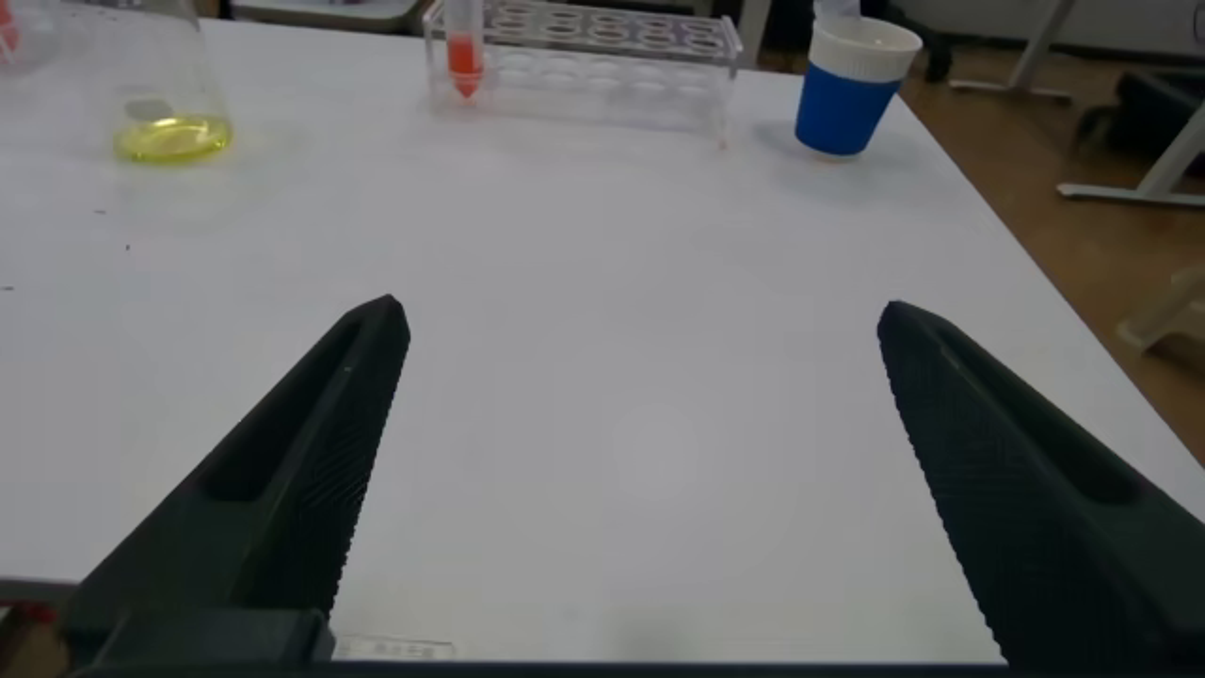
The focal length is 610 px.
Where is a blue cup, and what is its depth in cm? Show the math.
Location: (863, 49)
Edges: (806, 78), (893, 95)
Size in the image = √((893 − 806)² + (95 − 78)²) = 89 px
True size ≈ 6.4 cm
Depth = focal length × true size ÷ size in the image = 610 × 6.4 ÷ 89 = 43.9 cm
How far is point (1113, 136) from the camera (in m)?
2.369
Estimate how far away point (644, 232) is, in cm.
39.9
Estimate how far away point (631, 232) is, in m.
0.397
